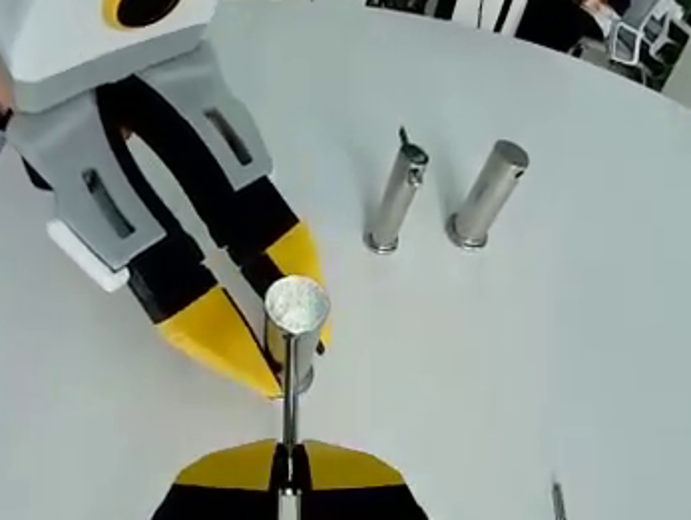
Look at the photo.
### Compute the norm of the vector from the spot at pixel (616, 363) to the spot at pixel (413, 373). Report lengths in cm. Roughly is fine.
About 14 cm.

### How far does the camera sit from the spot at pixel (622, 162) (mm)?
Roughly 345 mm from the viewpoint.

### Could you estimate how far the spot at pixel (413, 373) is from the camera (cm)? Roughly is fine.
Roughly 19 cm.

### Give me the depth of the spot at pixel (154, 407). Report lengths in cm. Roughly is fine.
15 cm.

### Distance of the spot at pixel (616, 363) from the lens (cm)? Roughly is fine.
About 21 cm.

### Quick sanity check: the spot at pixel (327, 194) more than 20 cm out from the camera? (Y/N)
Y

